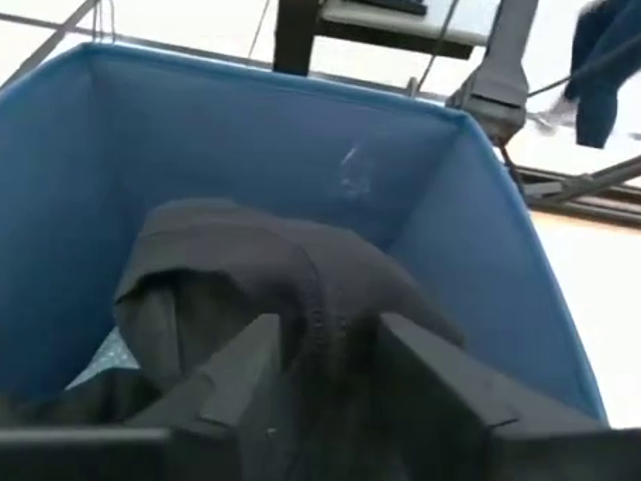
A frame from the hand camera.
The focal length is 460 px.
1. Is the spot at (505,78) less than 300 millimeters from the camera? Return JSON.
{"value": false}
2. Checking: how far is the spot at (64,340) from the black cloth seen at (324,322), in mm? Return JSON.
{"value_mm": 277}
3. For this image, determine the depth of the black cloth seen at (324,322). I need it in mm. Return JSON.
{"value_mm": 116}
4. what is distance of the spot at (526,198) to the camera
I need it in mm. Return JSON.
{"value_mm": 654}
